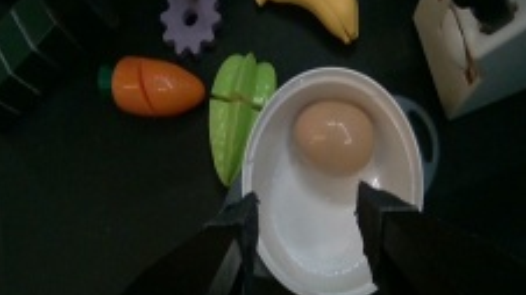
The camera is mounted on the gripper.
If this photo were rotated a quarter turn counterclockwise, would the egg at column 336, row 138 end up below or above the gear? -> above
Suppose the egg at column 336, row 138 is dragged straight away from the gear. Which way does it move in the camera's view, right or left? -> right
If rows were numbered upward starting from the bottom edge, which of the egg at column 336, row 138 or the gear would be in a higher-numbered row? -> the gear
